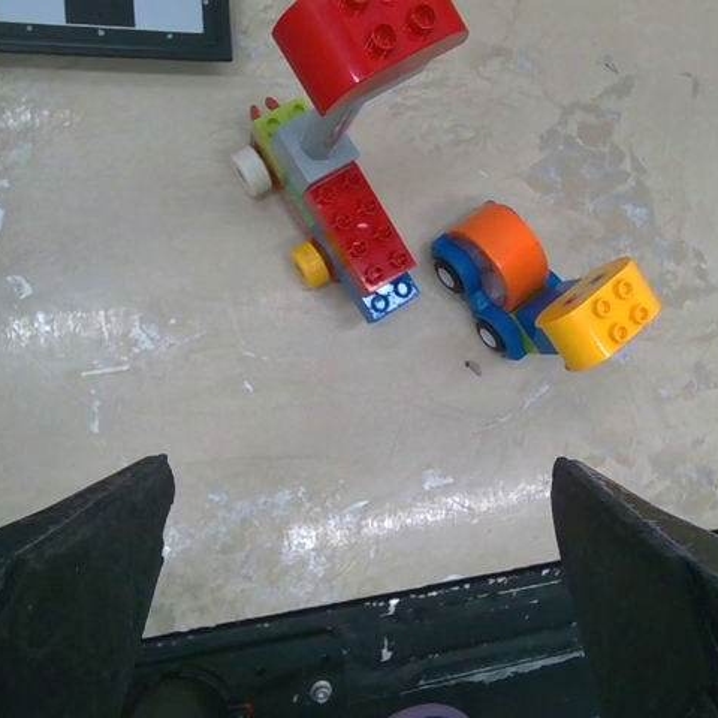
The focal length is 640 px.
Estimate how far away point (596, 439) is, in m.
0.454
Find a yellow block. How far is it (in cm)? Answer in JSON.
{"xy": [594, 317], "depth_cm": 32.2}
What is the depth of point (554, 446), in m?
0.445
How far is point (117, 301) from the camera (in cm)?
36.9
